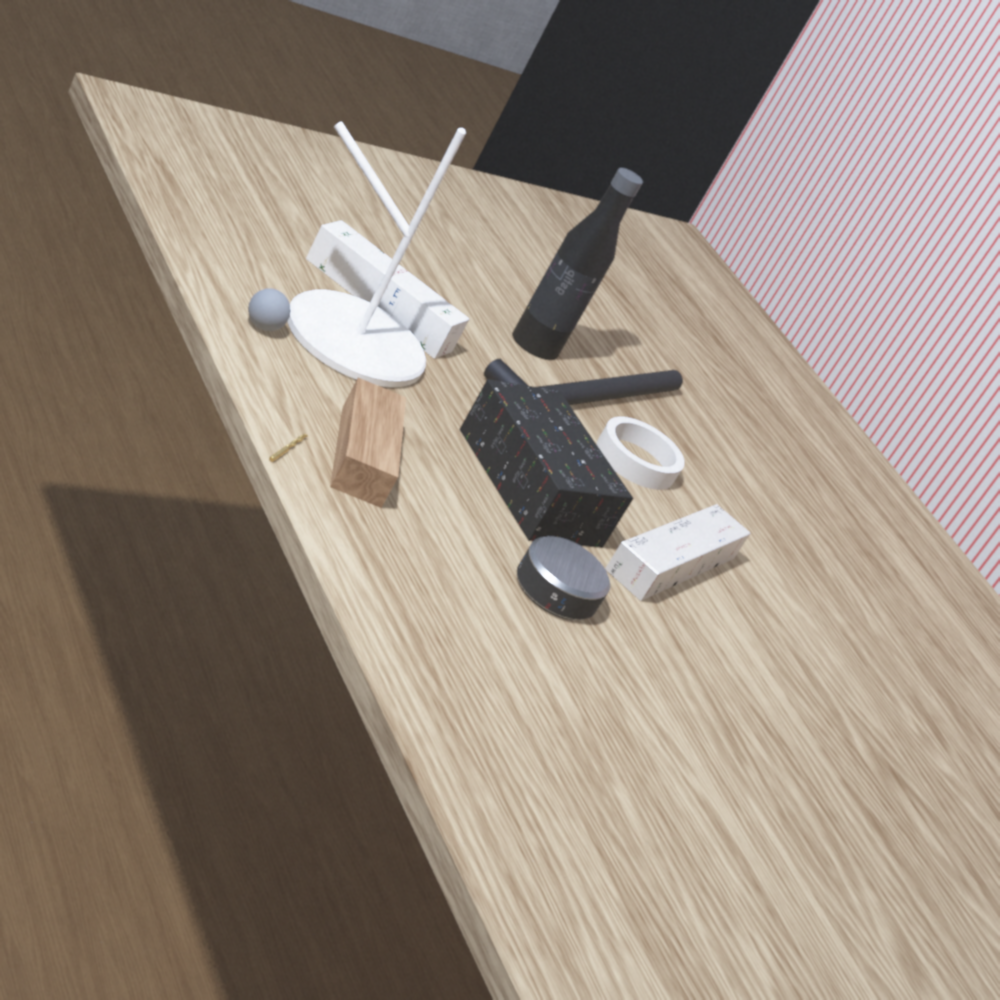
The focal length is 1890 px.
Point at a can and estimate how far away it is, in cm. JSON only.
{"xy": [563, 578], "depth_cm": 173.1}
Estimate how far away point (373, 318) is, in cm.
201.1
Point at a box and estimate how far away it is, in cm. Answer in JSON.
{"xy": [545, 464], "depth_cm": 181.8}
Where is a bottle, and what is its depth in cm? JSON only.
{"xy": [575, 273], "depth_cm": 209.6}
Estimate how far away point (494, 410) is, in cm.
188.8
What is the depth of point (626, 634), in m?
1.774
